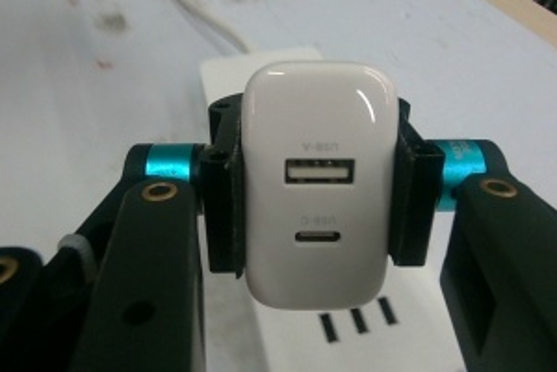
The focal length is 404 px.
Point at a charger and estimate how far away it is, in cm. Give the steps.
Pixel: (320, 185)
Opposite edges: (320, 62), (320, 309)
Span in pixels = 309 - 62 = 247 px
True span: about 5.7 cm
Depth = focal length * true span / span in pixels = 404 * 5.7 / 247 = 9.3 cm
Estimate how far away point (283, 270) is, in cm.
9.2
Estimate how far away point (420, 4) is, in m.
0.39
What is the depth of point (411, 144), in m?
0.09
